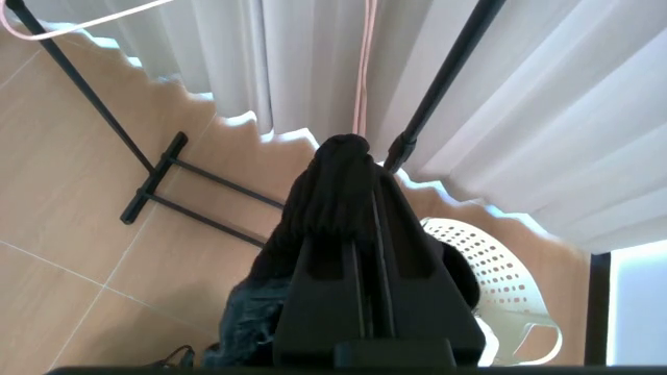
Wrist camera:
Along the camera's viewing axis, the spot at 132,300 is 3.8 ft out.
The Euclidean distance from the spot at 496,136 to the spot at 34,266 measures 5.2 ft.
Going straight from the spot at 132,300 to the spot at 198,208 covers 1.2 ft.
